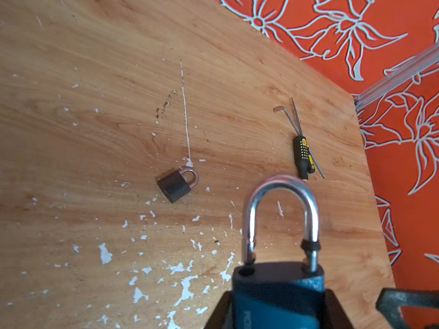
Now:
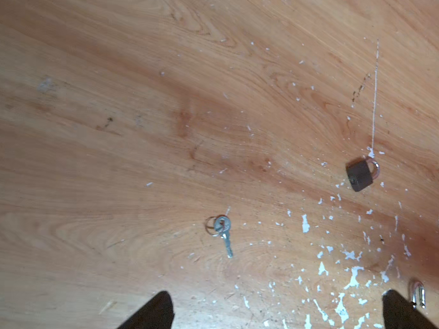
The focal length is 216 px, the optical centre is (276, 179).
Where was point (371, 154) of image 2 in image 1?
[189, 163]
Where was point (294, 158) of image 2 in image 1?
[77, 186]
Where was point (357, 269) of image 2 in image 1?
[190, 279]
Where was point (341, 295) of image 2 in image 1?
[171, 314]
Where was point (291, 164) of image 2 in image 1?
[73, 194]
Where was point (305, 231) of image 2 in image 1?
[105, 261]
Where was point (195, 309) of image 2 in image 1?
out of view
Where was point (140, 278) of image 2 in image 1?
out of view
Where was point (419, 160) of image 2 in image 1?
[246, 160]
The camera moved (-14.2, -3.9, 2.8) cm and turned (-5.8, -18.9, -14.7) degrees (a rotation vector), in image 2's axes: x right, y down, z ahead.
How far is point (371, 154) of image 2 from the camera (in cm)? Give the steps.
Match in image 1: (189, 163)
Lens distortion: small
Corrected for the turn = (189, 163) rotated by (5.8, 18.9, 14.7) degrees = (272, 131)
Parallax in x = 272 - 371 = -99 px
Pixels from centre = 272 - 276 = -4 px
Depth = (focal length * move right - pixels from centre * move ahead) / parallax = (216 * (-14.2) - (-4) * 2.8) / (-99) = (-3067.2 - (-11.2)) / (-99) = -3056 / (-99) = 30.9 cm
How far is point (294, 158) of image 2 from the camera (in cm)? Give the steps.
Match in image 1: (77, 186)
Lens distortion: small
Corrected for the turn = (77, 186) rotated by (5.8, 18.9, 14.7) degrees = (185, 132)
Parallax in x = 185 - 294 = -109 px
Pixels from centre = 185 - 276 = -91 px
Depth = (focal length * move right - pixels from centre * move ahead) / parallax = (216 * (-14.2) - (-91) * 2.8) / (-109) = (-3067.2 - (-254.8)) / (-109) = -2812.4 / (-109) = 25.8 cm
